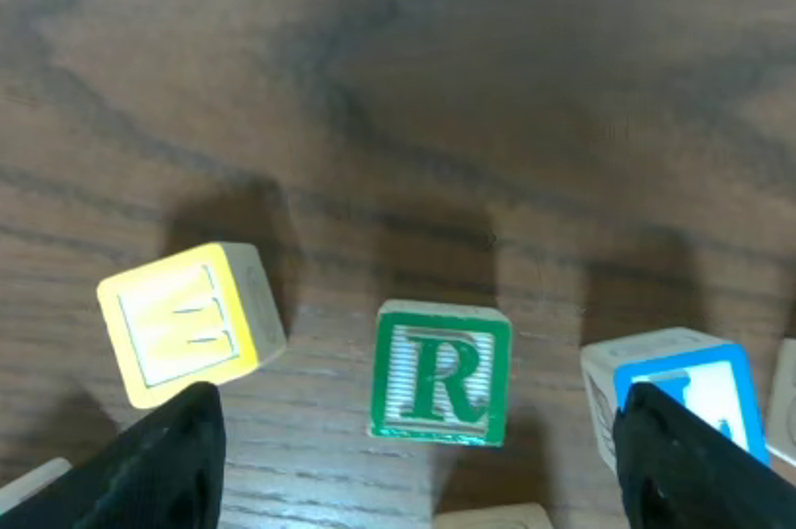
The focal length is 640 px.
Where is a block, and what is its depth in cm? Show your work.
Position in the image: (191, 319)
Edges: (113, 347), (272, 293)
Span in the image = sqrt((272 - 113)**2 + (347 - 293)**2) = 168 px
Physical span ~ 3.9 cm
Distance from the camera = focal length * physical span / span in the image = 640 * 3.9 / 168 = 14.9 cm
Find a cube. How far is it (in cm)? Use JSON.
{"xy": [676, 358], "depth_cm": 13.9}
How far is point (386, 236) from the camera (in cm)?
17.2
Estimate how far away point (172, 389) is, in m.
0.14
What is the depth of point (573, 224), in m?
0.17
